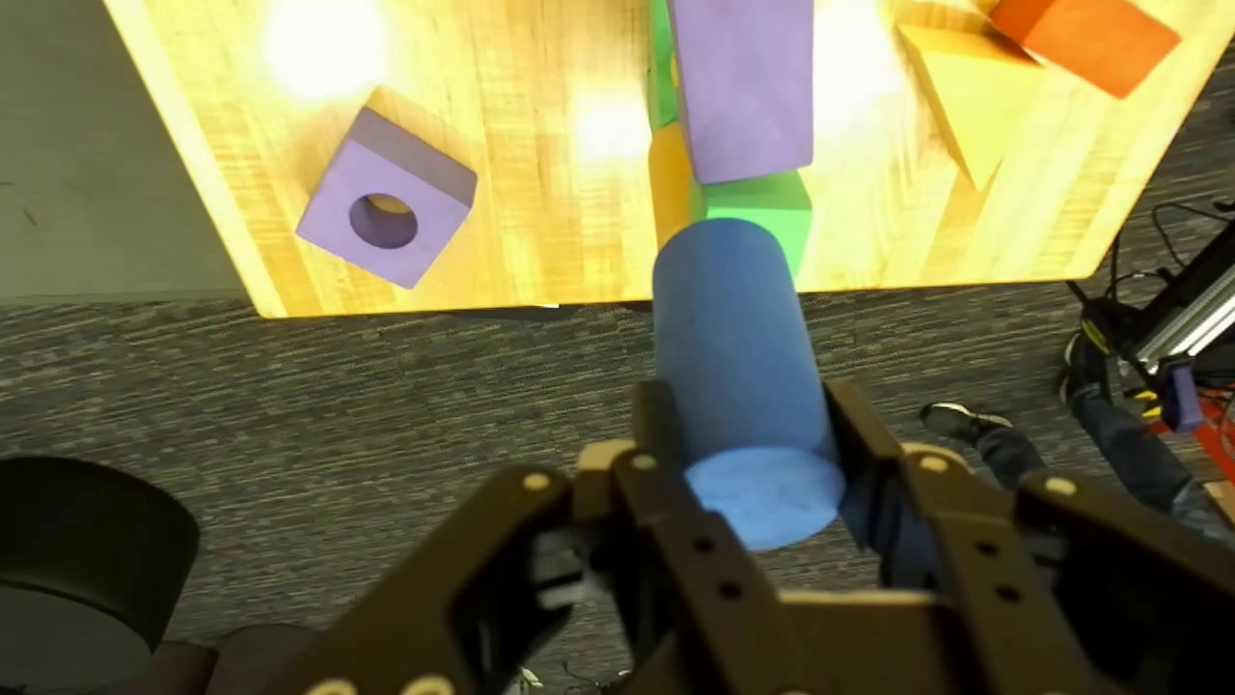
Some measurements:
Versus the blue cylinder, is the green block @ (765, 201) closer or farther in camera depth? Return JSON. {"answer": "farther"}
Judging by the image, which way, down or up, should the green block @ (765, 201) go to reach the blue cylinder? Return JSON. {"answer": "down"}
